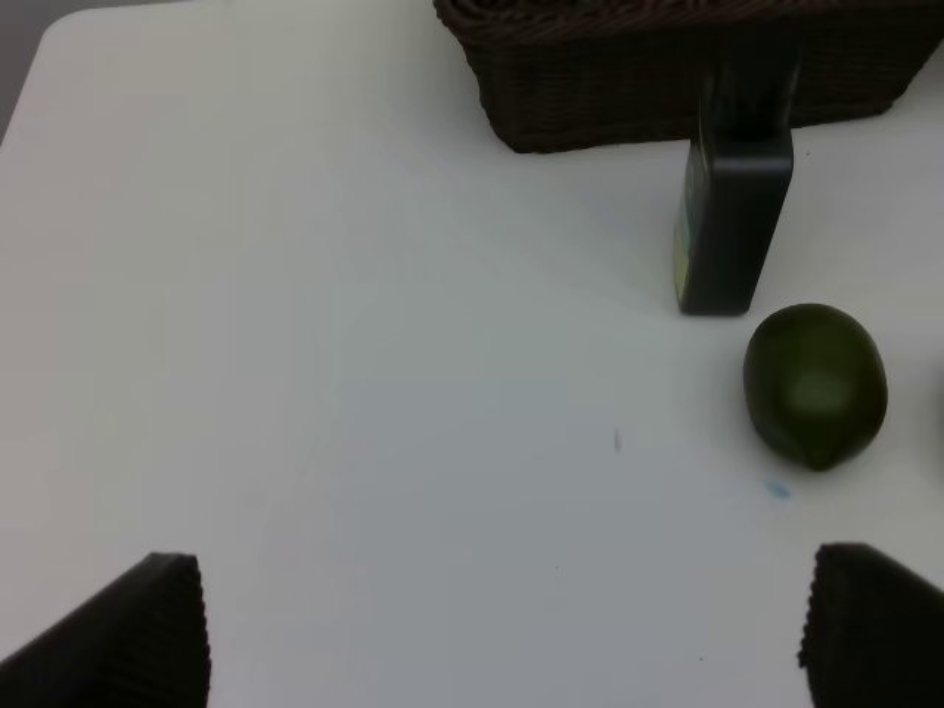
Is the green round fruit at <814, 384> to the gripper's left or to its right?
Should be right.

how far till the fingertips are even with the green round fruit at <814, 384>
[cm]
23.2 centimetres along the approach axis.

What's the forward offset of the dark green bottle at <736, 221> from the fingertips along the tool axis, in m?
0.278 metres or so.

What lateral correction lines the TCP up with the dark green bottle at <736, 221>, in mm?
I'd say 109 millimetres to the right.

